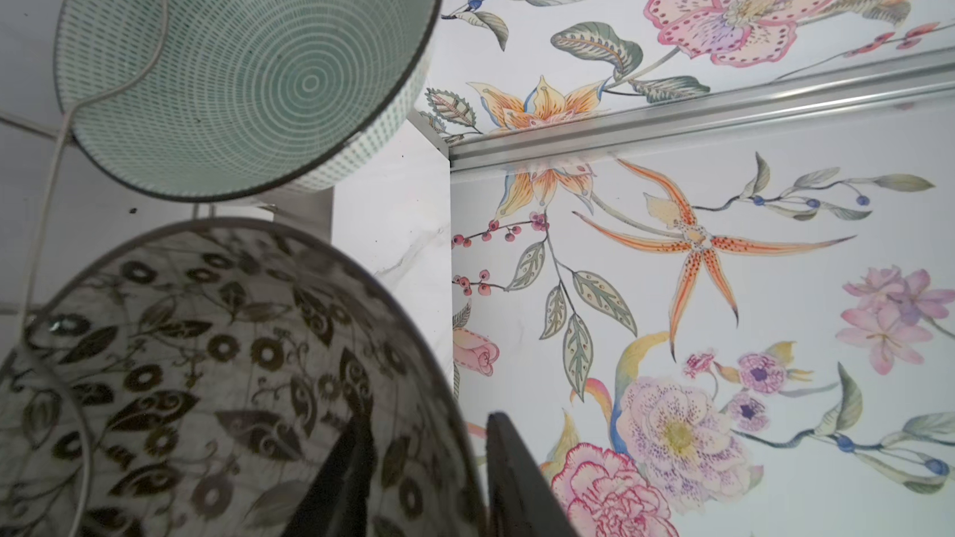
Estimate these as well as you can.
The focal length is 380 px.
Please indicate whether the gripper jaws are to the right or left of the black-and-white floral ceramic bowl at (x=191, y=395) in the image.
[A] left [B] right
B
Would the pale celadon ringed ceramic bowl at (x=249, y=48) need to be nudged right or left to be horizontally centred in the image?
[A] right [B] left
A
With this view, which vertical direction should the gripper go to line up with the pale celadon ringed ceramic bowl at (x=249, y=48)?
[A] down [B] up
B
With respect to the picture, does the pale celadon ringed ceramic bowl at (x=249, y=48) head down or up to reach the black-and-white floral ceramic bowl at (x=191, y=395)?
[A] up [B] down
B
